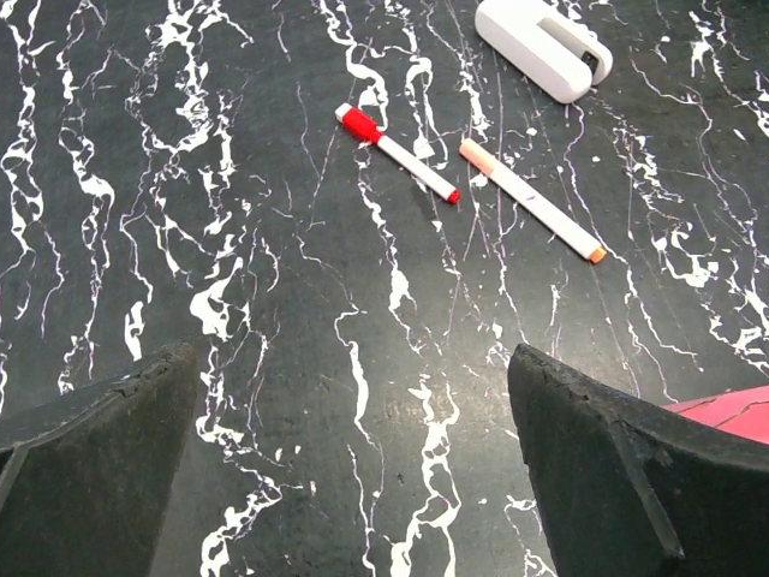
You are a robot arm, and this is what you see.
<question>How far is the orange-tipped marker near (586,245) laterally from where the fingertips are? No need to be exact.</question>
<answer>148 mm right</answer>
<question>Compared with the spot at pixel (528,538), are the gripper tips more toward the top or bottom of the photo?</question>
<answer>top</answer>
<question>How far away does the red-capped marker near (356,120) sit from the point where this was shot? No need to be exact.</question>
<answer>about 376 mm</answer>
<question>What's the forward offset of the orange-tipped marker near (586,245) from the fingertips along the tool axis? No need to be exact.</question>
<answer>about 154 mm</answer>
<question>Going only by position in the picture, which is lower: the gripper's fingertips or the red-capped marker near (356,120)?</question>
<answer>the gripper's fingertips</answer>
